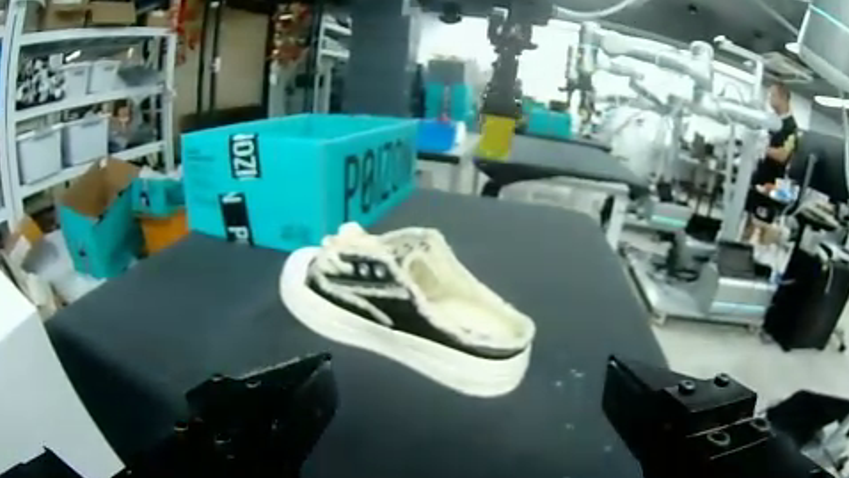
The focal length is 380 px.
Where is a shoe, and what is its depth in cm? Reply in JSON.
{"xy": [393, 295], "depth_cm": 28.1}
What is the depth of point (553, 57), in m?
4.838
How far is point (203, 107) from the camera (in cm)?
198.4
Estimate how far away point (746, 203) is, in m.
2.036
